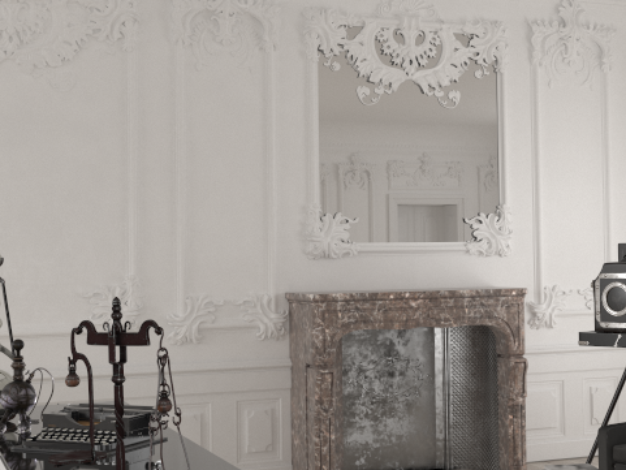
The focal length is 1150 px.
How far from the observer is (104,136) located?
7.10 meters

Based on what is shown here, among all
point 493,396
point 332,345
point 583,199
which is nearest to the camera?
point 332,345

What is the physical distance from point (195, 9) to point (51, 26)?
89 centimetres

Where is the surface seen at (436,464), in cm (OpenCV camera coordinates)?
(85, 158, 792)

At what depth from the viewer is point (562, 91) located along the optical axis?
821 cm

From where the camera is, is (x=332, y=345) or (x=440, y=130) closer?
(x=332, y=345)

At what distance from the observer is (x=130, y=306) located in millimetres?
7092

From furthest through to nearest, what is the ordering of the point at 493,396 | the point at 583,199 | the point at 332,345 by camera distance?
the point at 583,199 → the point at 493,396 → the point at 332,345

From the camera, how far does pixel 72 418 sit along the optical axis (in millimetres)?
3680

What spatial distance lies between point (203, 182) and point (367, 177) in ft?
3.67

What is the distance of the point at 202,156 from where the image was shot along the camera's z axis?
288 inches

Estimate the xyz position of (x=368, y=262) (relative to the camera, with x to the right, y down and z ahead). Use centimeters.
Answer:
(38, 18, 767)

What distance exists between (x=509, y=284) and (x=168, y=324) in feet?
7.95

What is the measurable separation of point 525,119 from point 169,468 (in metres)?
5.44

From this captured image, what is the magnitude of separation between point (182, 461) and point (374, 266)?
14.6 ft

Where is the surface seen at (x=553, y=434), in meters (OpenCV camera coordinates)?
(1.71, 1.42, 8.11)

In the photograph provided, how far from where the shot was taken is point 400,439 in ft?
25.7

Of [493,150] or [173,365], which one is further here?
[493,150]

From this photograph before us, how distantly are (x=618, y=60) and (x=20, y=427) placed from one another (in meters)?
5.85

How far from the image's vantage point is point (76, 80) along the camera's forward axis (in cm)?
705

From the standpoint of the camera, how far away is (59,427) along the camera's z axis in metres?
3.68

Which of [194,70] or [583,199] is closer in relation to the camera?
[194,70]

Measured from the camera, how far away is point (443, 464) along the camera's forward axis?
7.90 meters
